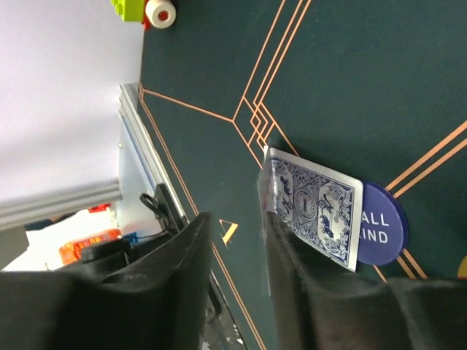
1. For the blue disc near (383, 235) to reach the location of the card near (314, 198), what distances along the camera's left/right, up/down and forward/back are needed? (in millimetres) Positive means right and down and forward.
-27, -17, 37
2. Would the gripper, opening to 40 mm, be wide enough for the blue disc?
Yes
